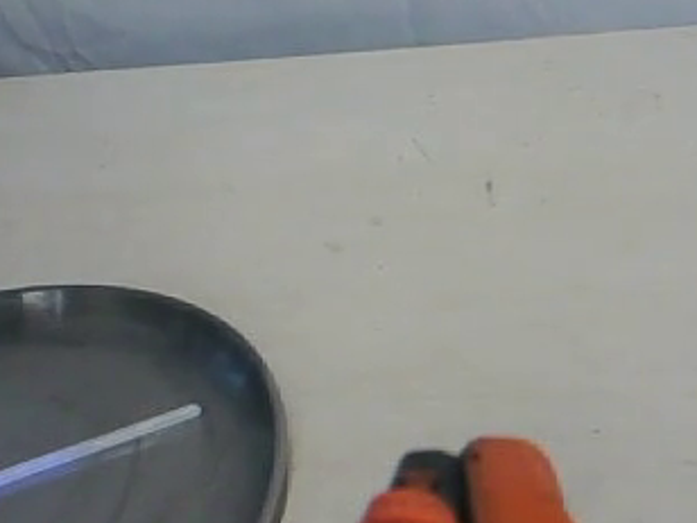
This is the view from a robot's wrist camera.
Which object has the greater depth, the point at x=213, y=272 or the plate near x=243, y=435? the point at x=213, y=272
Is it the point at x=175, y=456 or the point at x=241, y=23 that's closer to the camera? the point at x=175, y=456
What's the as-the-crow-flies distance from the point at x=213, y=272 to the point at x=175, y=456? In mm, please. 116 millimeters
